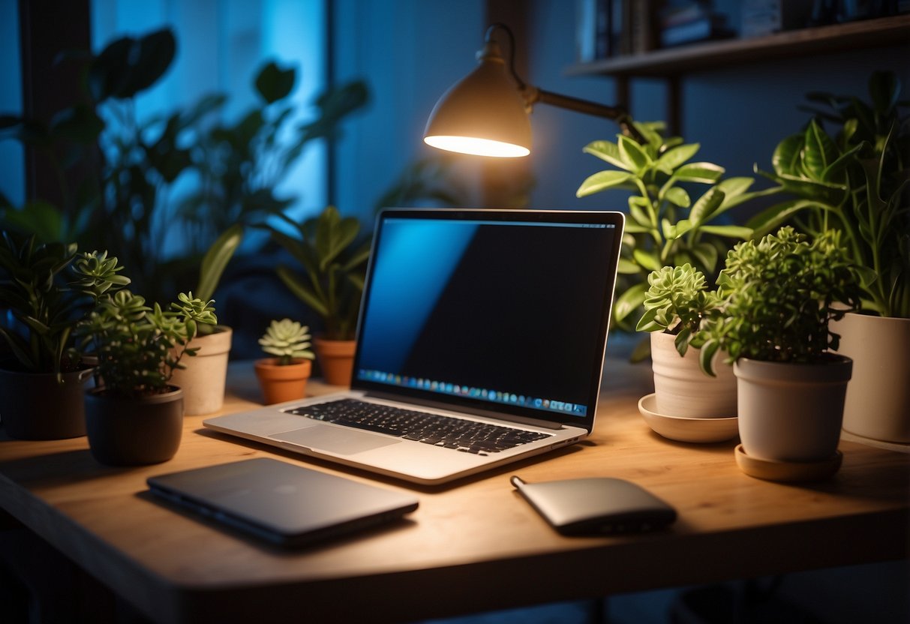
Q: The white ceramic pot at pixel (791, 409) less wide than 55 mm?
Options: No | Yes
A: No
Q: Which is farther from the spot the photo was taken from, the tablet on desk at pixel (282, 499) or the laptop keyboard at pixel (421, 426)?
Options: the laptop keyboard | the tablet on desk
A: the laptop keyboard
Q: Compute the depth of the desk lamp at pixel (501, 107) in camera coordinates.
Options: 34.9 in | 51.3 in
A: 51.3 in
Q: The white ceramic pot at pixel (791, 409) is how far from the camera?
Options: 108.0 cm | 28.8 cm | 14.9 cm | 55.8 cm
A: 108.0 cm
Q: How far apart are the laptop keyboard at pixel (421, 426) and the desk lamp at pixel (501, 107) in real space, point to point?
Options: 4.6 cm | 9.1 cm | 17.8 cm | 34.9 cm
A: 34.9 cm
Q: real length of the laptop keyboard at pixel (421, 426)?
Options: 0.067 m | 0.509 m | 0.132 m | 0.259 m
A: 0.259 m
